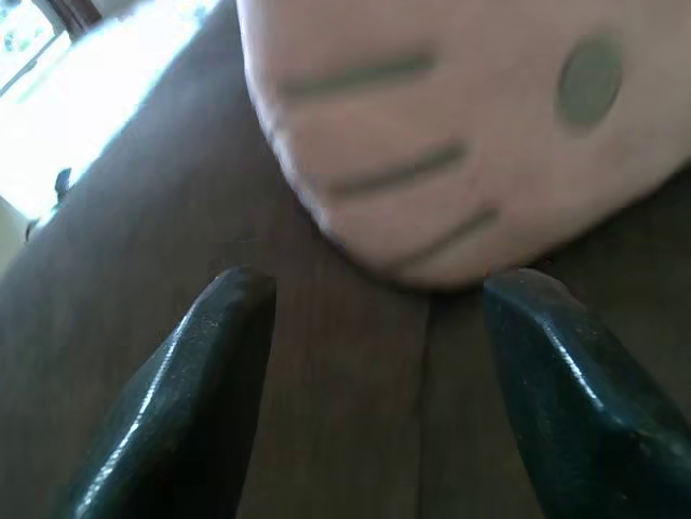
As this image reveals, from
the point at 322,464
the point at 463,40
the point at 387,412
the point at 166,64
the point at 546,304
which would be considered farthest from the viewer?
the point at 166,64

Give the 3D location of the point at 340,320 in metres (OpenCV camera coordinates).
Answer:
(-0.005, 0.036, 0.245)

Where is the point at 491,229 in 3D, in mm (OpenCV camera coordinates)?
(75, -13, 229)

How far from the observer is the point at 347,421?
0.733ft

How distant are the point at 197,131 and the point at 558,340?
28.9 cm

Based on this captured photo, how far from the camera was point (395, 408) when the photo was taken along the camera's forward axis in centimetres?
24.9

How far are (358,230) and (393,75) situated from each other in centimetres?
7.7

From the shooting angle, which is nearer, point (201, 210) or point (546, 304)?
point (546, 304)

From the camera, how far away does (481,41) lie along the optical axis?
17.7 cm

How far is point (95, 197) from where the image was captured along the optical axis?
274mm

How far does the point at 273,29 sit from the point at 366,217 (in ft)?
0.304

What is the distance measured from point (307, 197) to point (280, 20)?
0.270 feet

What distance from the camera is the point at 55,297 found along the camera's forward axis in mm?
224

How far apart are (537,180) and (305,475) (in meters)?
0.180

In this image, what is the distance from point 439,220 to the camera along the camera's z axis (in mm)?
220

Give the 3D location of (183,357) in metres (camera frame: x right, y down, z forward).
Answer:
(-0.024, 0.015, 0.063)

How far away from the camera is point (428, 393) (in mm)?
290

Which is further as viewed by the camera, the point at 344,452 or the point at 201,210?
the point at 201,210

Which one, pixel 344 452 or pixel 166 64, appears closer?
pixel 344 452

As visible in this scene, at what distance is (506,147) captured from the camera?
7.95 inches

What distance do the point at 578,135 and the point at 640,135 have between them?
41mm

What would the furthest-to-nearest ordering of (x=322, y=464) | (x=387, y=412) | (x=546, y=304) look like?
(x=387, y=412)
(x=322, y=464)
(x=546, y=304)

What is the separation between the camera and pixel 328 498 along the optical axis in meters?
0.203
